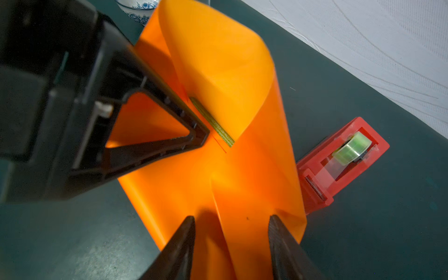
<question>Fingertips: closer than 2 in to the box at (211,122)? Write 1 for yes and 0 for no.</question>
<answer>0</answer>
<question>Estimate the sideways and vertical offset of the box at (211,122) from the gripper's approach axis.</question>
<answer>left by 0.6 in; up by 1.4 in</answer>
